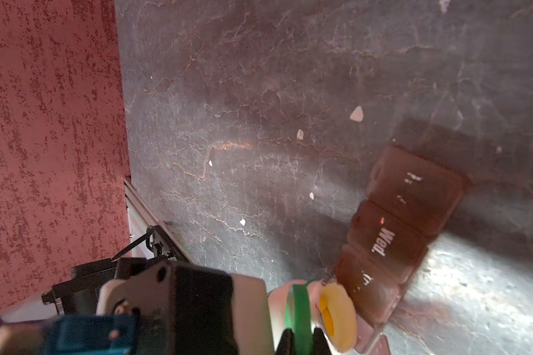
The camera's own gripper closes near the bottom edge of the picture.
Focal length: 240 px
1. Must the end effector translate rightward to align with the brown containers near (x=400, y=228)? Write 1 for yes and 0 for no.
1
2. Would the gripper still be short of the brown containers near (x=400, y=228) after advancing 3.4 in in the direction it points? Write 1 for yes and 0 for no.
0
